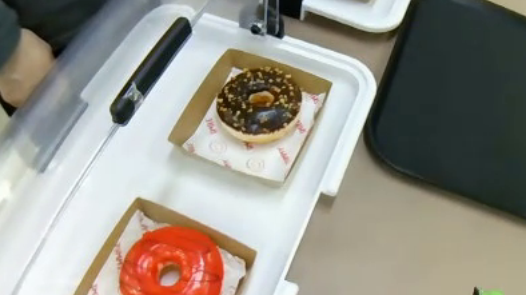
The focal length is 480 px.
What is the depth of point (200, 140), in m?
0.51
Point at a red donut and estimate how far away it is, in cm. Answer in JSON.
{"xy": [183, 250], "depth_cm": 41.4}
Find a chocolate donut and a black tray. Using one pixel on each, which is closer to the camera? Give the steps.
Chocolate donut: pixel (260, 100), depth ~ 51.5 cm
Black tray: pixel (474, 116), depth ~ 57.3 cm
Compare the depths: 51.5 < 57.3
Closer: chocolate donut
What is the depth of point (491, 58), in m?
0.63
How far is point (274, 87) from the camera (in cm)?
52.4
